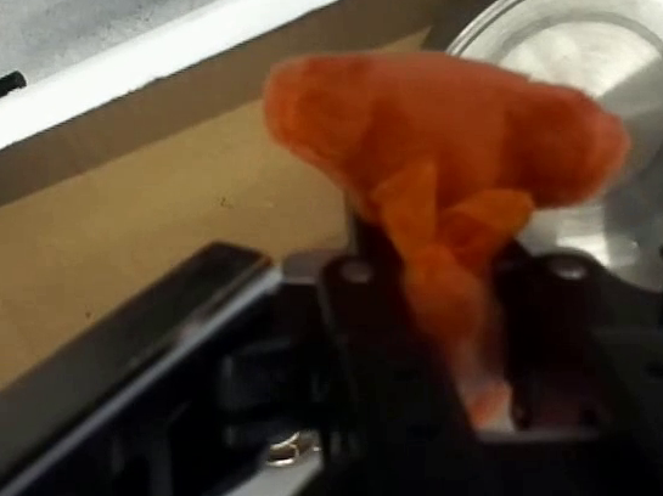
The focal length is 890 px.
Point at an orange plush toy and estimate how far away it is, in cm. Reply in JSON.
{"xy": [456, 144], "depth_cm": 14.5}
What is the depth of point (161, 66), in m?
0.23
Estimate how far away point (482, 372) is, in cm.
13.2
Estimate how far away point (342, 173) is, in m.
0.15
